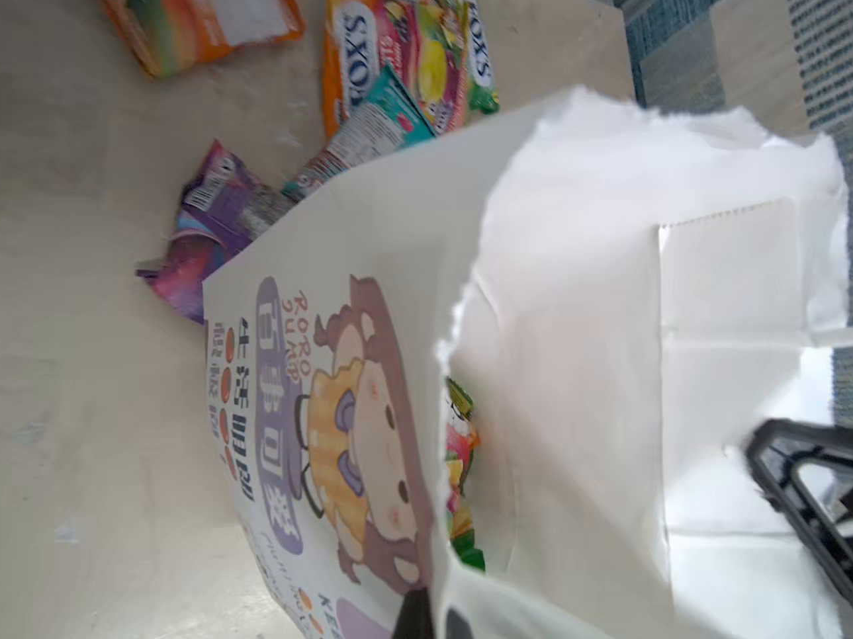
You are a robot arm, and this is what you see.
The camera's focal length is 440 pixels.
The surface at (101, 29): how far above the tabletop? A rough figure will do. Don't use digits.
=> zero inches
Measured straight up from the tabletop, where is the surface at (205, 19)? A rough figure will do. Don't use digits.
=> one inch
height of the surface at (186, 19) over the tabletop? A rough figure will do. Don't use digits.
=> one inch
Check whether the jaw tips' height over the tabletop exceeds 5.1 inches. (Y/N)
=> Y
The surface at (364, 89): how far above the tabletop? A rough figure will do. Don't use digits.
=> one inch
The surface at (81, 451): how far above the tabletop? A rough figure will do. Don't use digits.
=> zero inches
